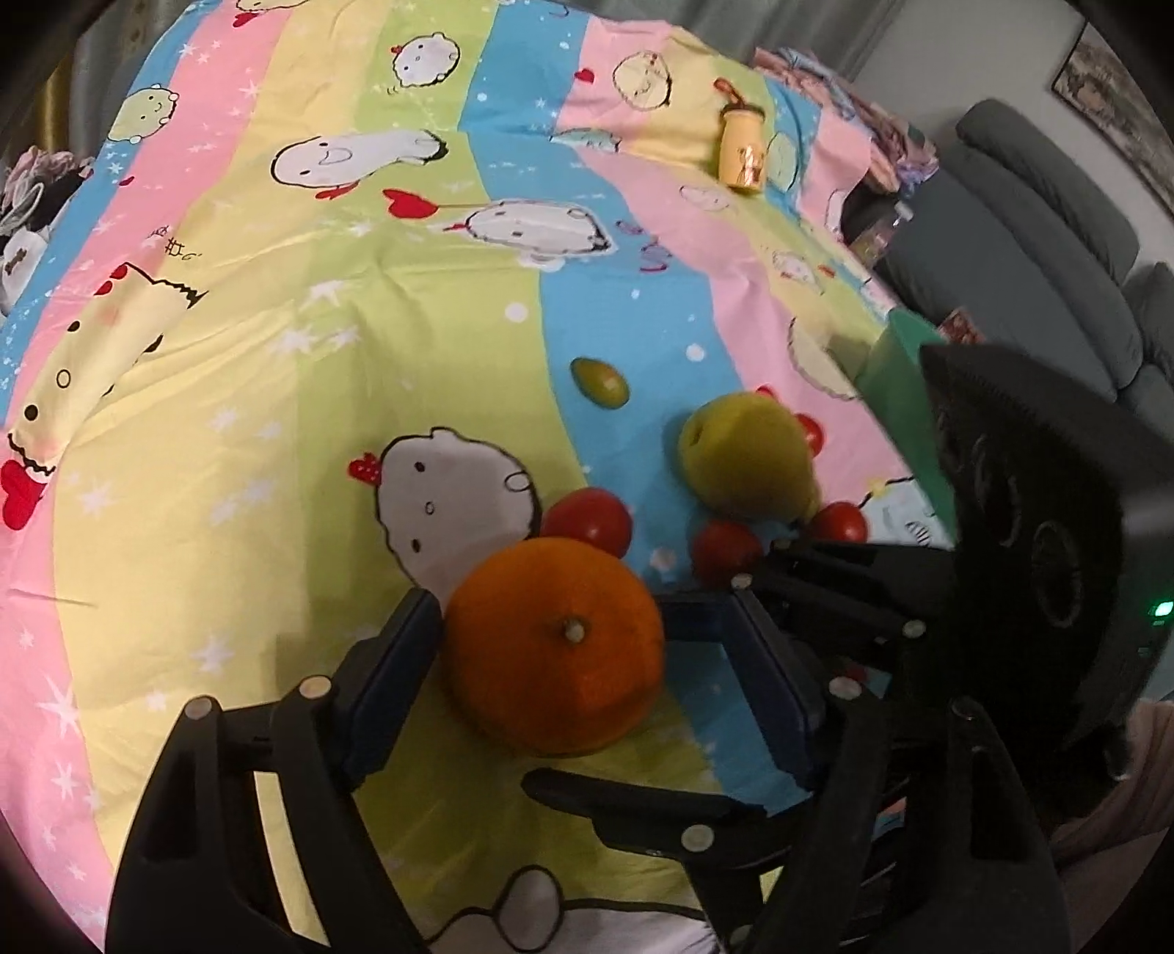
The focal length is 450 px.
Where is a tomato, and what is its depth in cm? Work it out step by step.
Position in the image: (588, 514)
Opposite edges: (553, 506), (631, 529)
Apparent size = sqrt((631 - 553)**2 + (529 - 506)**2) = 81 px
True size ~ 2.9 cm
Depth = focal length * true size / apparent size = 450 * 2.9 / 81 = 16.1 cm
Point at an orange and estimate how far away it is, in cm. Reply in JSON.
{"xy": [552, 657], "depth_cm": 10.1}
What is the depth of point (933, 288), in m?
0.613
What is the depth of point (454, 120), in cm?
37.6
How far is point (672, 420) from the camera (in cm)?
22.7
